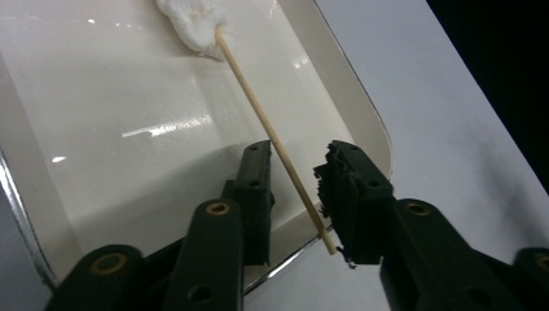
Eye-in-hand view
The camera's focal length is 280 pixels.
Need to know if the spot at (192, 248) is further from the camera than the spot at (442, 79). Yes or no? No.
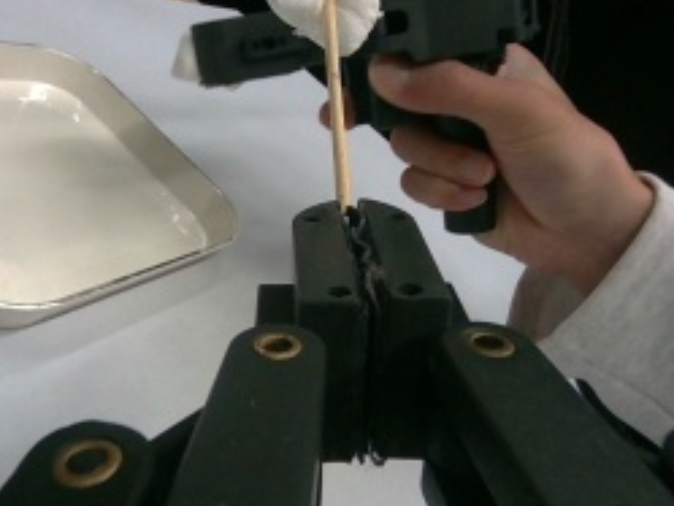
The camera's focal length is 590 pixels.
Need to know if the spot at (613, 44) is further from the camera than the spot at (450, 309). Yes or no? Yes.
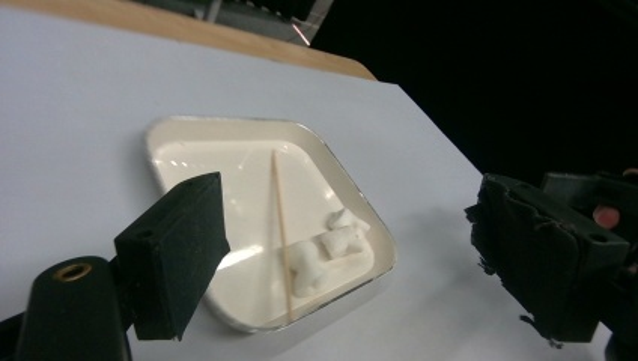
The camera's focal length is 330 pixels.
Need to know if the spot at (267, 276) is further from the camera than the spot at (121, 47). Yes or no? No.
